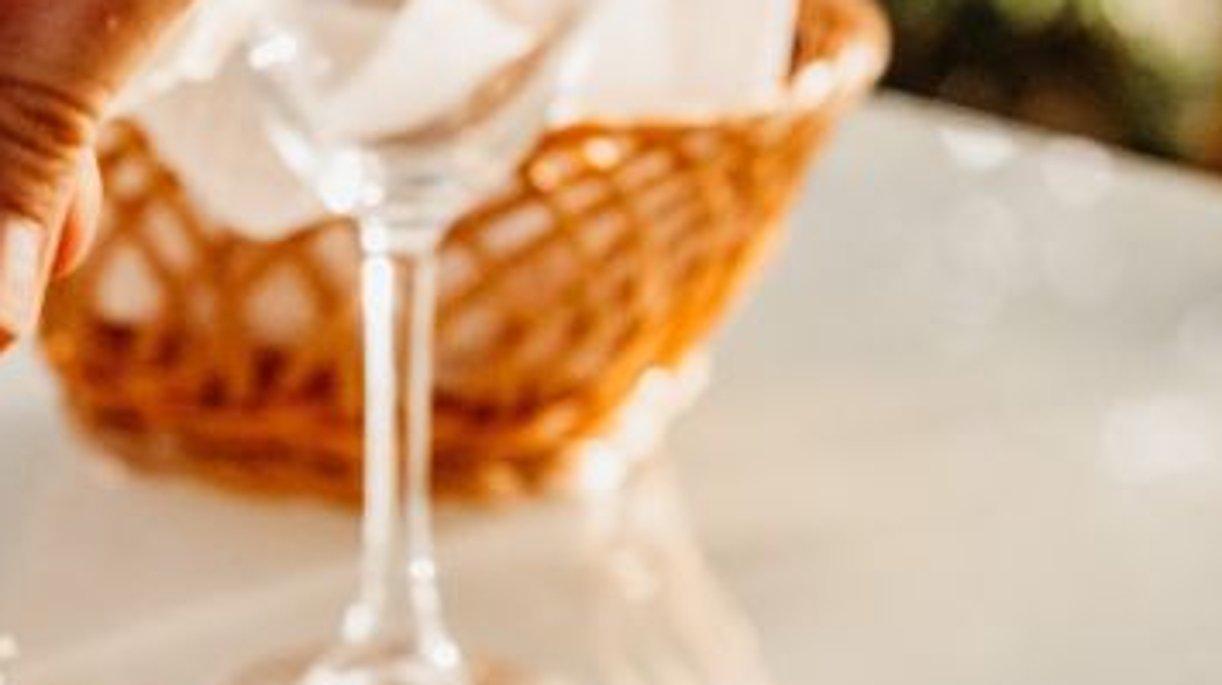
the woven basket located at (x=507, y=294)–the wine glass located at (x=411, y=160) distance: 0.11 meters
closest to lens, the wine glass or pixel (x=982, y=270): the wine glass
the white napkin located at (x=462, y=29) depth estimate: 1.21 meters
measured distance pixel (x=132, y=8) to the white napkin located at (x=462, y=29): 0.25 meters
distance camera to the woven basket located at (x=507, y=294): 1.33 meters
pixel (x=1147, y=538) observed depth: 1.35 meters
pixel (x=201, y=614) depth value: 1.30 meters
